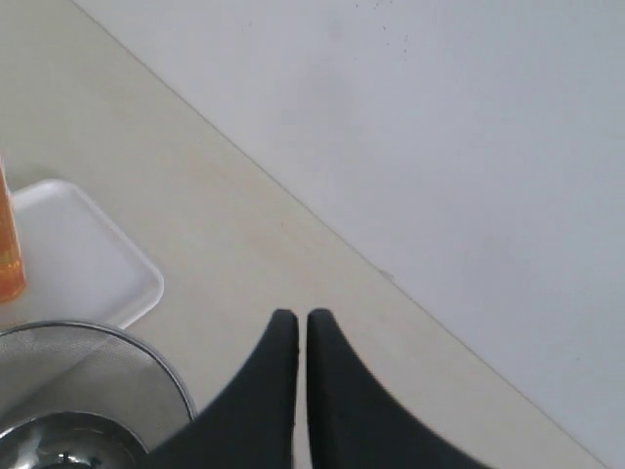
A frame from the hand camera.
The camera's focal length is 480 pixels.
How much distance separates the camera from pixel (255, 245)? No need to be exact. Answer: The distance between the camera and pixel (255, 245) comes out to 60 cm.
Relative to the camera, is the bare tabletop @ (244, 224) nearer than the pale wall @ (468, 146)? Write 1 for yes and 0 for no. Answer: 0
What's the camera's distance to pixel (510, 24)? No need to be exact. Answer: The distance between the lens and pixel (510, 24) is 41 cm.
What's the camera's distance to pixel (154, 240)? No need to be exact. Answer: Seen from the camera, pixel (154, 240) lies at a depth of 56 cm.
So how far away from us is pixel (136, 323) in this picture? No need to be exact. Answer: In camera coordinates, pixel (136, 323) has a depth of 49 cm.
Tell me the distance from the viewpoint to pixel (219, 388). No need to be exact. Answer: Judging by eye, pixel (219, 388) is 48 cm from the camera.
